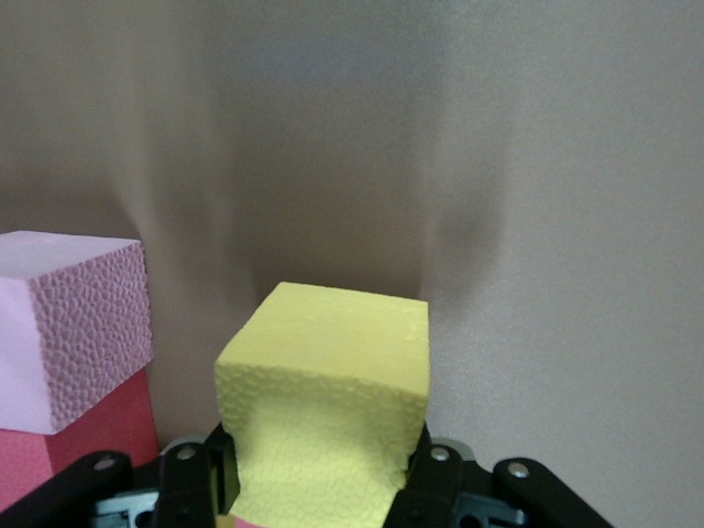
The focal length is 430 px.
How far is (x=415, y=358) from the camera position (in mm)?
121

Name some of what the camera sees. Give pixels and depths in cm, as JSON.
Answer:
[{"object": "yellow block", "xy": [326, 396], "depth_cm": 11.1}, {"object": "pink block", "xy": [72, 329], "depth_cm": 15.5}]

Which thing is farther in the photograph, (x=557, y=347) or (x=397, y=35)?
(x=557, y=347)

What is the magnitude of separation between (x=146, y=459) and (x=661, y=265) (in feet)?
0.824

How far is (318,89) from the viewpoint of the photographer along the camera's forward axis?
6.38 inches

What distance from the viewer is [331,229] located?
176 mm

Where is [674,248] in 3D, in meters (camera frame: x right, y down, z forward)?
(0.122, -0.008, 0.161)

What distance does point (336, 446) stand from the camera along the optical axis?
0.383ft

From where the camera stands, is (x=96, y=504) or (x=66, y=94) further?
(x=66, y=94)

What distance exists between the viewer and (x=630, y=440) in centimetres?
18.5

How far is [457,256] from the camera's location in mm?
173

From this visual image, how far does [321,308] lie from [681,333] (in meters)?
0.145

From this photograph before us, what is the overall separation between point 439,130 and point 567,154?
1.89 inches

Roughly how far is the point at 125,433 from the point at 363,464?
0.450ft

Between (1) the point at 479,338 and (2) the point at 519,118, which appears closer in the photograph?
(2) the point at 519,118

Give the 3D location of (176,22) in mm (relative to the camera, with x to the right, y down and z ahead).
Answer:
(-69, -94, 162)

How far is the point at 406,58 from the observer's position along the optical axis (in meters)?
0.155

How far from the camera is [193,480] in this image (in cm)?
9.9
